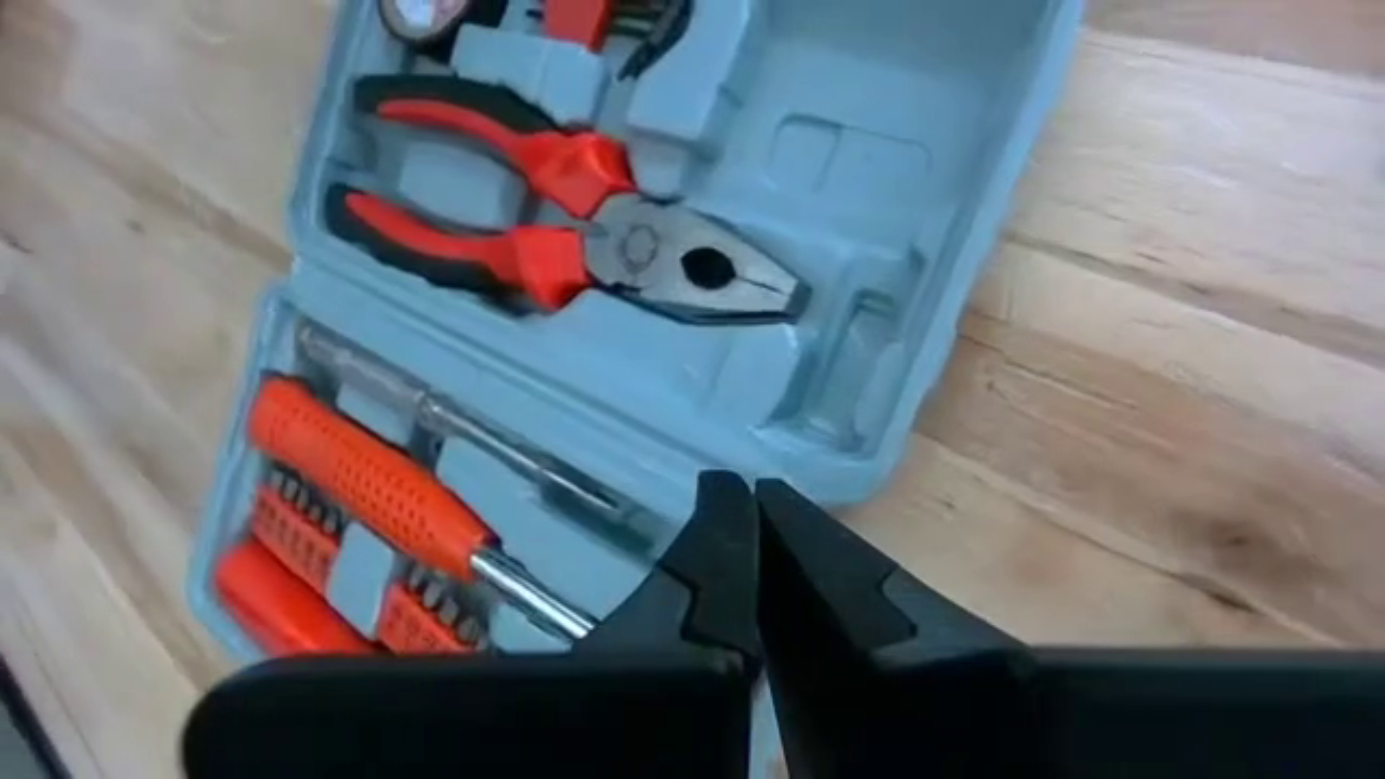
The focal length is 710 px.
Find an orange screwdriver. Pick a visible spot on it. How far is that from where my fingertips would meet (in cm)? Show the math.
Where the fingertips would meet: pixel (758, 512), depth: about 10.9 cm
Orange screwdriver: pixel (368, 474), depth: about 19.1 cm
Ahead = object depth - fingertip depth = 19.1 - 10.9 = 8.2 cm
Right of the fingertips: about -9.8 cm
Down from the fingertips: about 0.4 cm
Distance = sqrt(ahead^2 + right^2 + down^2) = sqrt(8.2^2 + (-9.8)^2 + 0.4^2) = 12.8 cm
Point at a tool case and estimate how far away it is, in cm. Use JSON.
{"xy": [829, 120], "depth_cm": 15.7}
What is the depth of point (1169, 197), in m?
0.131
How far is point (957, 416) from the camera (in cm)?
14.7
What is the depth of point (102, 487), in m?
0.323
